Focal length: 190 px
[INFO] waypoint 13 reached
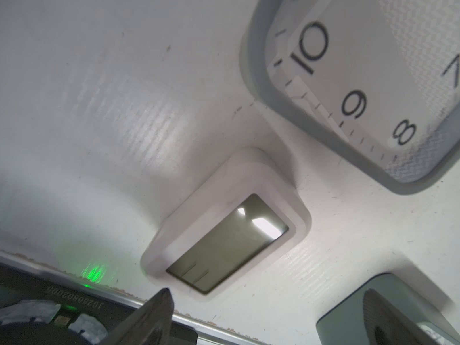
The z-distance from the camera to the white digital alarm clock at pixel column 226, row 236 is 10.3 cm.
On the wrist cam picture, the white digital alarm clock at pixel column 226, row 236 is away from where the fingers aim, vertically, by 1.6 cm up.
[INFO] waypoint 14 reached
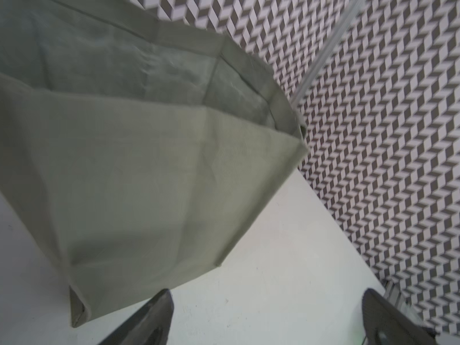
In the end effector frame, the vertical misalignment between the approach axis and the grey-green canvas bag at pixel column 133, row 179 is 3.0 cm up.
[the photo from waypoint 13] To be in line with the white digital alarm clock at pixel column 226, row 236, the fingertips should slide 1.4 cm to the left.
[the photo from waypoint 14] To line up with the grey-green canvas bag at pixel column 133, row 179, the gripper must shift left.
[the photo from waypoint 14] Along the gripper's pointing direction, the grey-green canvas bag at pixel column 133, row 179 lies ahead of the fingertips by 5.0 cm.
